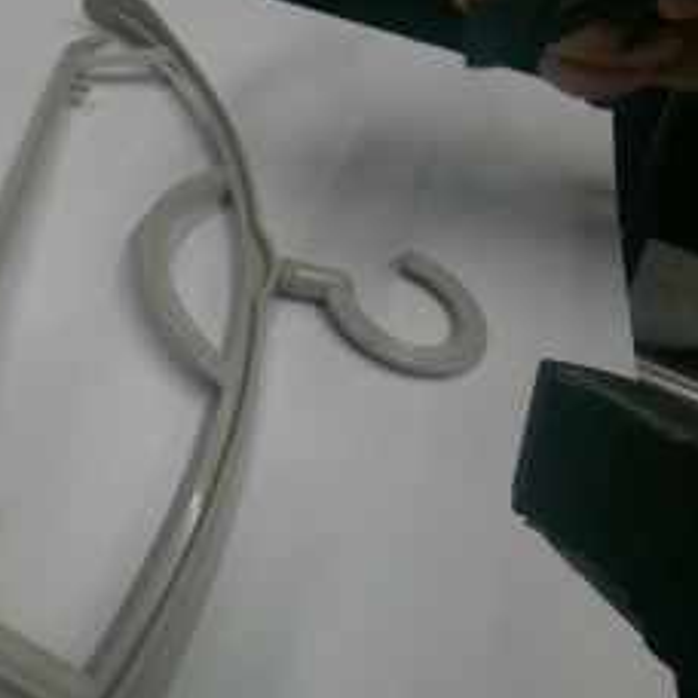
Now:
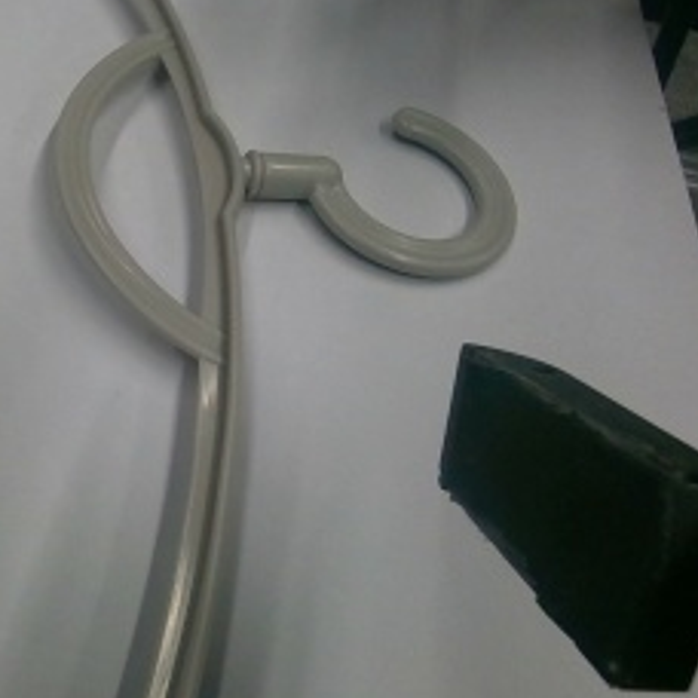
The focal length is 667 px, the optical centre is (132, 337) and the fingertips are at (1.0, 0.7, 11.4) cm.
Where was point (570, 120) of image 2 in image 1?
[543, 280]
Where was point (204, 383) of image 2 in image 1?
[223, 405]
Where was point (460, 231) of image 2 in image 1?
[443, 343]
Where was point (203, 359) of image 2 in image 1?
[226, 389]
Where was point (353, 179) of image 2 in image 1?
[362, 293]
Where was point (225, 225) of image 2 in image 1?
[258, 303]
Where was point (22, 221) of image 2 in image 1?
[108, 279]
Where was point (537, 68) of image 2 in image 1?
[521, 240]
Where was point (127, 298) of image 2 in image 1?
[177, 339]
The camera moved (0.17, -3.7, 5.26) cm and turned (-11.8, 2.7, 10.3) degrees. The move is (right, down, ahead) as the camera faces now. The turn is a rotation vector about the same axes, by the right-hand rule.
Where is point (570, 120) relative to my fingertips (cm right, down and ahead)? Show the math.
In image 1: (543, 280)
Lens distortion: small
Without the rotation = (543, 280) rotated by (11.8, -2.7, -10.3) degrees = (491, 68)
Shift in x = 491 - 570 = -79 px
Pixels from centre = 491 - 132 = 359 px
Depth = (focal length * move right - pixels from centre * move ahead) / shift = (667 * 0.17 - 359 * 5.26) / (-79) = (113.39 - 1888.34) / (-79) = -1774.95 / (-79) = 22.5 cm
Right of the camera ~ 15.0 cm
Down from the camera ~ -7.4 cm
Offset = (right, down, depth) - fingertips = (15.0, -7.4, 22.5) - (1.0, 0.7, 11.4) = (14.0, -8.1, 11.1) cm
Is that point where the fingertips would close? no
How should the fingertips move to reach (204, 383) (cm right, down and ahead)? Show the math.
In image 1: (223, 405)
Lens distortion: small
Without the rotation = (223, 405) rotated by (11.8, -2.7, -10.3) degrees = (190, 253)
Shift in y = 253 - 383 = -130 px
Pixels from centre = 253 - 337 = -84 px
Depth = (focal length * move down - pixels from centre * move ahead) / shift = (667 * (-3.7) - (-84) * 5.26) / (-130) = (-2467.9 - (-441.84)) / (-130) = -2026.06 / (-130) = 15.6 cm
Right of the camera = (x - centre x) * depth / focal length = (204 - 132) * 15.6 / 667 = 1.7 cm
Down from the camera = (y - centre y) * depth / focal length = (383 - 337) * 15.6 / 667 = 1.1 cm
Offset = (right, down, depth) - fingertips = (1.7, 1.1, 15.6) - (1.0, 0.7, 11.4) = (0.7, 0.4, 4.2) cm
Is that point where the fingertips would close? no
